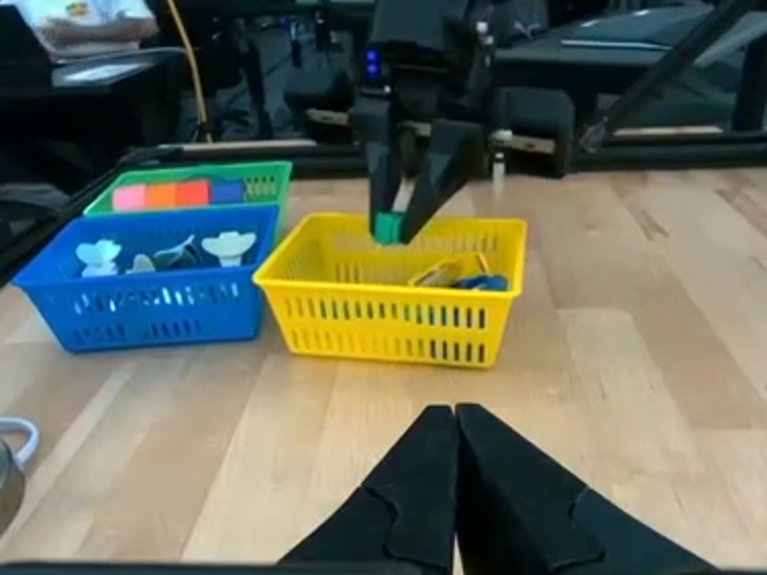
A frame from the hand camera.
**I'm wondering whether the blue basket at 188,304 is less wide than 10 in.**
Yes.

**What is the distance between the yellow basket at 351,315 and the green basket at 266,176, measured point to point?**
Around 10.2 in.

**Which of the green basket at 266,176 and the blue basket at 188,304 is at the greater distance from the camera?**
The green basket is more distant.

